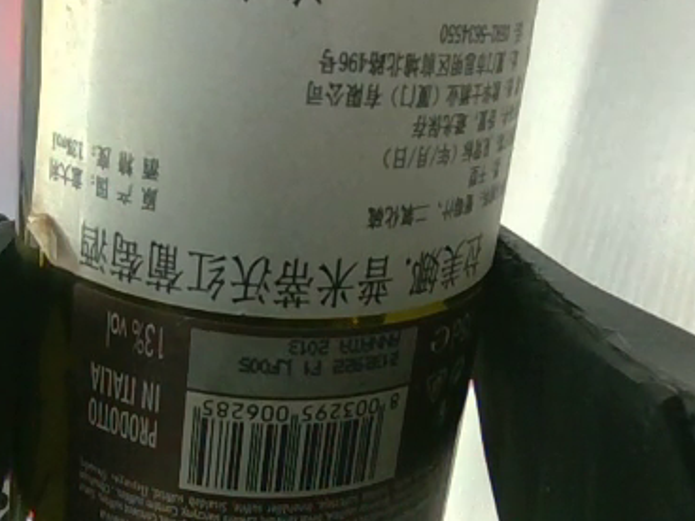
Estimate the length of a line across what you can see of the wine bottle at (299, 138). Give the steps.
Physical size ≈ 6.5 cm
Edges: (22, 131), (511, 144)
Size in pixels = √((511 - 22)² + (144 - 131)²) = 489 px
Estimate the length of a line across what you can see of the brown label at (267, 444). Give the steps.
Physical size ≈ 5.2 cm
Edges: (72, 437), (451, 452)
Size in pixels = √((451 - 72)² + (452 - 437)²) = 379 px
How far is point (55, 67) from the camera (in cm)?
10.1
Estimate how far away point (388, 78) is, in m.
0.093
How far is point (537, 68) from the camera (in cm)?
24.7
